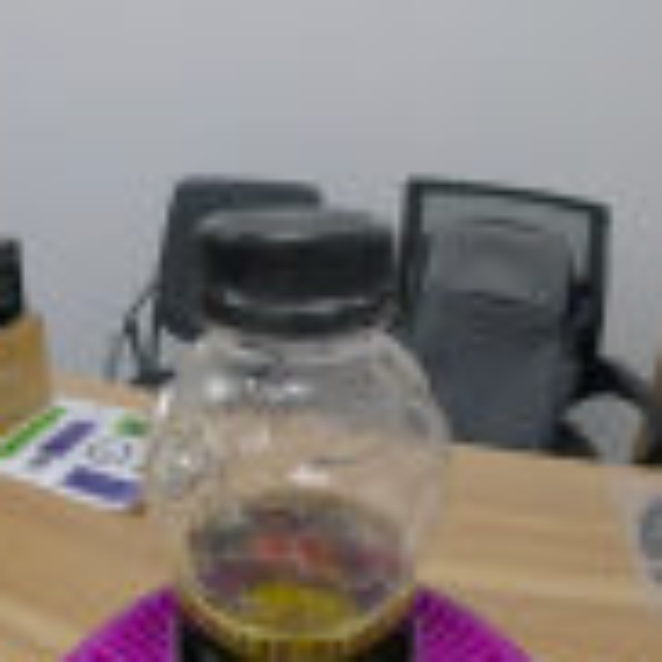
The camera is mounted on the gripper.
please estimate depth for the wooden table at column 32, row 556 -> 0.37 m
please estimate depth for point column 236, row 69 -> 1.55 m
please estimate depth for point column 134, row 258 -> 1.78 m
please estimate depth for point column 352, row 69 -> 1.50 m
please estimate depth for point column 520, row 425 -> 1.10 m
please estimate depth for point column 149, row 90 -> 1.62 m
Taking depth into account, what's the distance between the wooden table at column 32, row 556 and point column 134, row 258? -> 1.50 m
Is point column 236, row 534 less than 0.2 m away from where the picture was taken? -> yes
